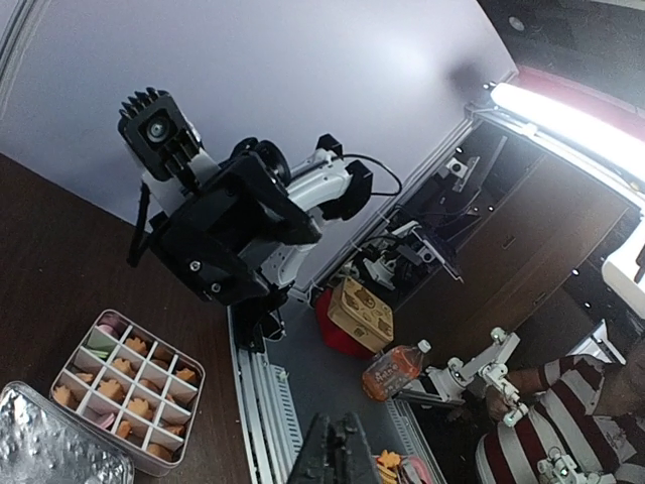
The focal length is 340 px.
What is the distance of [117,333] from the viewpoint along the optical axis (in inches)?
17.01

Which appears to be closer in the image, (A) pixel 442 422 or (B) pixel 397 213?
(B) pixel 397 213

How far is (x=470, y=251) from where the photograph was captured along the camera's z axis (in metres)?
3.134

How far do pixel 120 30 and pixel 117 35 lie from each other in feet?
0.040

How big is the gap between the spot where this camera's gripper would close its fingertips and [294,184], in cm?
35.2

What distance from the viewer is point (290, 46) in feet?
2.022

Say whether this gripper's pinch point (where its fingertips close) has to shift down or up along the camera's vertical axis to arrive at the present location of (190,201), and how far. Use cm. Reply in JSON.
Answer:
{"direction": "up", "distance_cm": 8.7}

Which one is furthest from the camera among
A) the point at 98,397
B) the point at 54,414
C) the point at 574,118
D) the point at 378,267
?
the point at 378,267

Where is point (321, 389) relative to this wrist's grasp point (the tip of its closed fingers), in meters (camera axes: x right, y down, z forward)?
(-0.021, 0.256, 0.630)

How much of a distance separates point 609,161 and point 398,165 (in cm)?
52.1

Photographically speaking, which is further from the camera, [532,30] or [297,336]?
[532,30]

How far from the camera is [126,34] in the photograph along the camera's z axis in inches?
19.66

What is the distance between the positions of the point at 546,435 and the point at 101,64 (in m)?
1.461

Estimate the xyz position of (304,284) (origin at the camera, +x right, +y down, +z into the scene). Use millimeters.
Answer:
(-78, 97, 1011)

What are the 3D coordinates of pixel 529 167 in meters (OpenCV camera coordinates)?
(2.025, -0.858, 2.991)

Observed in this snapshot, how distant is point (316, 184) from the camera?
16.70 inches

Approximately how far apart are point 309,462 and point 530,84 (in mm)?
3020

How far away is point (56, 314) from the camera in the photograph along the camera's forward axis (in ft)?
1.287

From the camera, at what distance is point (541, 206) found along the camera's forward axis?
8.684 feet

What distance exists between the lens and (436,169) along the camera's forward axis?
0.874 metres

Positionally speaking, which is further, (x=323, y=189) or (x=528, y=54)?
(x=528, y=54)

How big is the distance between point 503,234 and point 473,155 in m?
2.390

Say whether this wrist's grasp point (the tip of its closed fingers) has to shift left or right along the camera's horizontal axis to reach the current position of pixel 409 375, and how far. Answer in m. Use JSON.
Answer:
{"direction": "right", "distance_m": 0.191}

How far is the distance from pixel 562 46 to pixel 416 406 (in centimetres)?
250.4

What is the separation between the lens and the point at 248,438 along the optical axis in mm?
494

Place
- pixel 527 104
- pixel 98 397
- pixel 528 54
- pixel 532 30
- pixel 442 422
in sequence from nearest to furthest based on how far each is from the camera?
pixel 98 397, pixel 527 104, pixel 442 422, pixel 532 30, pixel 528 54

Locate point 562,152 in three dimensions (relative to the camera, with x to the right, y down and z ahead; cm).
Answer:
(46.1, -19.7, 54.8)
